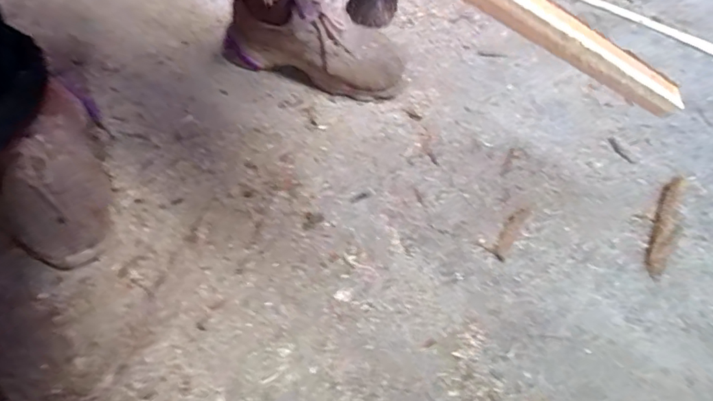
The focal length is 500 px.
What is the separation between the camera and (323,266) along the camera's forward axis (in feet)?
1.508

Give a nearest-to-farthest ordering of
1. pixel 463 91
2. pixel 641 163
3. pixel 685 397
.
pixel 685 397 < pixel 641 163 < pixel 463 91

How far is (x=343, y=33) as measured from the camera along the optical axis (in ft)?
1.748

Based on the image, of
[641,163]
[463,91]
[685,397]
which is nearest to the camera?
[685,397]

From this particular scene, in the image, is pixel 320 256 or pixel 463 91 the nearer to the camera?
pixel 320 256

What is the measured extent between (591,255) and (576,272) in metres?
0.023

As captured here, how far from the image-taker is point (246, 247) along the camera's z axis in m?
0.472

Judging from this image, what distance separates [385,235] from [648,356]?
0.239 m

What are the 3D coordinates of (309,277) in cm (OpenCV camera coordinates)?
(-4.3, 7.0, 45.5)

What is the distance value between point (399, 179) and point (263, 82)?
0.673 ft

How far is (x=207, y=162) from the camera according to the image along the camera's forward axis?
52.3 cm

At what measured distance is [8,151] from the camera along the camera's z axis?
45.5 centimetres

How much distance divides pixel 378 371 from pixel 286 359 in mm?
78

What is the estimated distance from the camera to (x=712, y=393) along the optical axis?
14.93 inches

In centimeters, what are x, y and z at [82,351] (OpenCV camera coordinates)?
(-23.5, 12.9, 42.5)

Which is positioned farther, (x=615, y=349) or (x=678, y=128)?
(x=678, y=128)

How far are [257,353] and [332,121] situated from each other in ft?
0.844

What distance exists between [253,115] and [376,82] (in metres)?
0.142

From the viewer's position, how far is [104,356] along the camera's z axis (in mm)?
421

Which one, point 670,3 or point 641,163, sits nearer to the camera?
point 641,163

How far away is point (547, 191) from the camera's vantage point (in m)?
0.489

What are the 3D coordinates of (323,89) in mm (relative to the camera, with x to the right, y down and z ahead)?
(-37, -126, 562)

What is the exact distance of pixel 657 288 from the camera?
1.403ft
